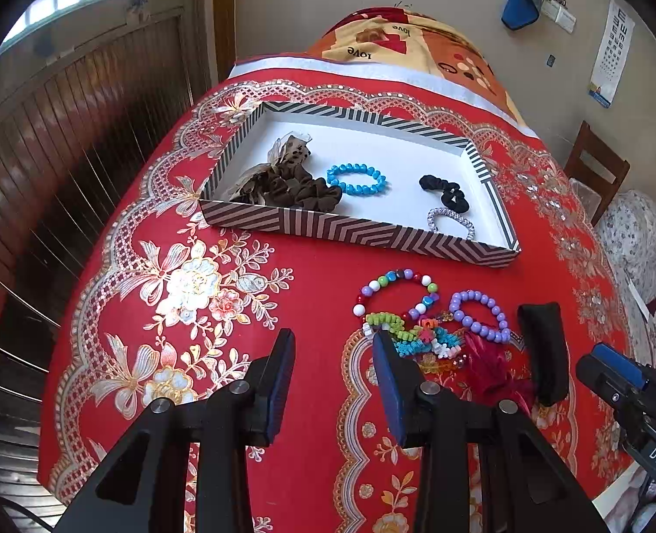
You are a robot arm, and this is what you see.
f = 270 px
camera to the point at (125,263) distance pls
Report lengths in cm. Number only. 21.9
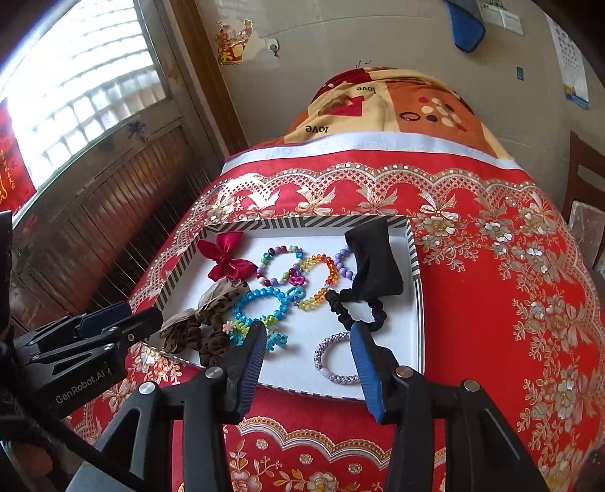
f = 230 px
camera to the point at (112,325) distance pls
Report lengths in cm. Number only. 11.1
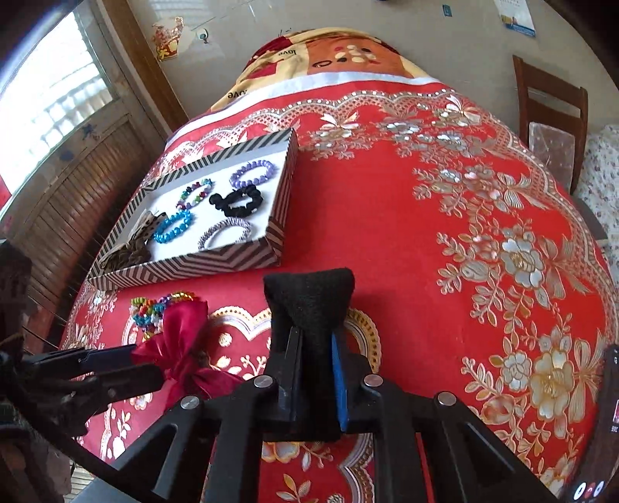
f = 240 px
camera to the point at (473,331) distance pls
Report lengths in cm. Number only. 13.0
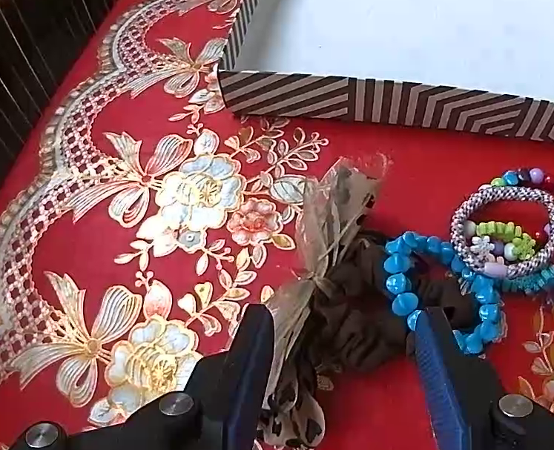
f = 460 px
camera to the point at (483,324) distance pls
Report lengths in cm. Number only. 17.9
